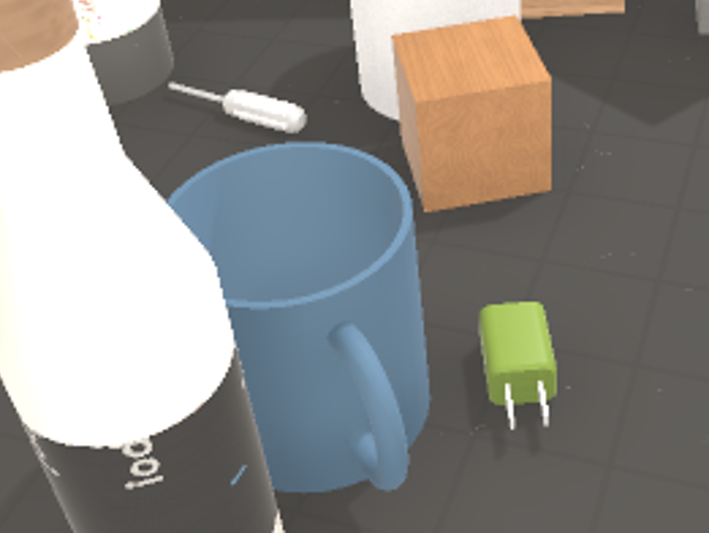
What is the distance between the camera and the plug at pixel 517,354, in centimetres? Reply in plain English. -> I'd say 40.9 centimetres.
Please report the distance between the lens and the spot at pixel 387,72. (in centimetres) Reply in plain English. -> 55.8 centimetres from the camera.
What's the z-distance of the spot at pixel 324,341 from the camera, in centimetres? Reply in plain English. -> The depth is 35.0 centimetres.
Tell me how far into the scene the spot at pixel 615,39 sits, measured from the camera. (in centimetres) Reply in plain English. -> Somewhere near 61.4 centimetres.
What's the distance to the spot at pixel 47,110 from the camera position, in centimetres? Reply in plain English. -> 23.0 centimetres or so.
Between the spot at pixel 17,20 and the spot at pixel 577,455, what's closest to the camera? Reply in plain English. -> Closer: the spot at pixel 17,20
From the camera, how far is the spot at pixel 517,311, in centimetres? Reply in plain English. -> Looks like 42.7 centimetres.
